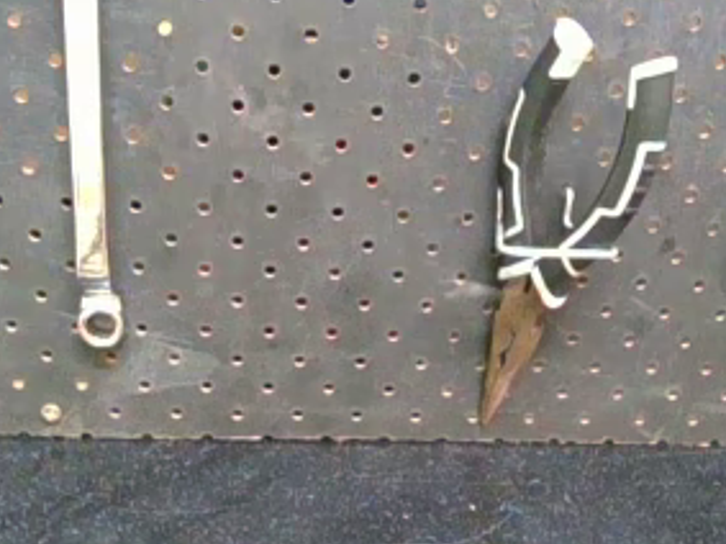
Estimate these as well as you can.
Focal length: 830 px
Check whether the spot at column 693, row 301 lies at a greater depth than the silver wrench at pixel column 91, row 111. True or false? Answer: True.
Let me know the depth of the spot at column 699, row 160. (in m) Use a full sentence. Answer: Looking through the camera, the spot at column 699, row 160 is about 0.336 meters away.
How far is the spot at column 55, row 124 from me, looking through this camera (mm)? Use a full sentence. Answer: The range from the camera to the spot at column 55, row 124 is 311 millimeters.
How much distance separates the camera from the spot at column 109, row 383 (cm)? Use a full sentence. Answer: The spot at column 109, row 383 has a depth from the camera of 35.1 centimeters.
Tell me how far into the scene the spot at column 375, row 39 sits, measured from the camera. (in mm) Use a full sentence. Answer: The spot at column 375, row 39 is at a depth of 310 millimeters.
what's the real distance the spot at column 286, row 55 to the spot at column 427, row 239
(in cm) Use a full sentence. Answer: Measured in 3D, the distance from the spot at column 286, row 55 to the spot at column 427, row 239 is 9.0 centimeters.
